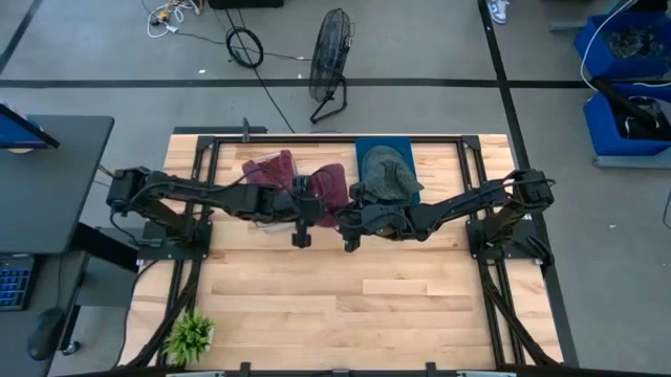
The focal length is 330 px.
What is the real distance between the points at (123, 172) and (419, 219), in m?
0.641
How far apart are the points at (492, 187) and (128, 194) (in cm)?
73.5
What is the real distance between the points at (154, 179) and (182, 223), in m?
0.272
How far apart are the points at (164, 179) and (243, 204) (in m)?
0.161
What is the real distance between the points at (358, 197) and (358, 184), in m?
0.031
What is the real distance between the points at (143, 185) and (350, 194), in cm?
46.3
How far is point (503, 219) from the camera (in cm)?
83.2
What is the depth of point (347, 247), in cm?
86.8
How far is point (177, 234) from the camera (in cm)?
88.3
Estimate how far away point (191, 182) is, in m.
0.680
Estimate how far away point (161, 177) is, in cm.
66.0
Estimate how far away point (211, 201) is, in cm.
69.1
